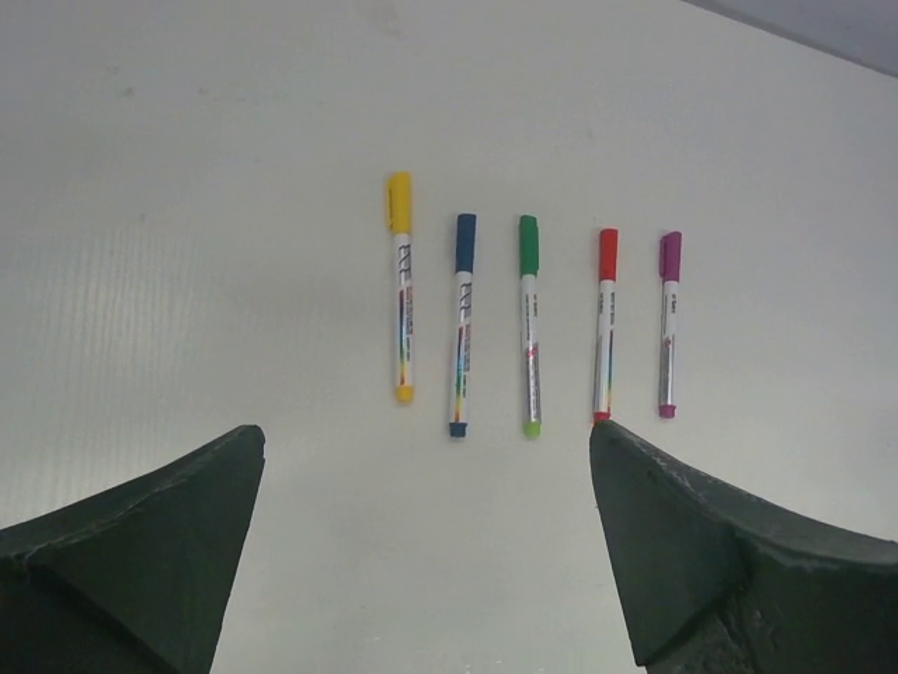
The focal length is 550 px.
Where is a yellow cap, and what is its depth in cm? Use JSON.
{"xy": [400, 181], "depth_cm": 33.6}
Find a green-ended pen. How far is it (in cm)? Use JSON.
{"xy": [528, 230], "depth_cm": 36.0}
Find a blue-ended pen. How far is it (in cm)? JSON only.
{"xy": [466, 228], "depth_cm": 34.2}
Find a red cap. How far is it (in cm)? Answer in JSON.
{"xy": [609, 235], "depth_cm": 38.4}
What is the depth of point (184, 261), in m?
0.285
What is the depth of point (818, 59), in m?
0.558
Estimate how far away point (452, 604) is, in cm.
29.1
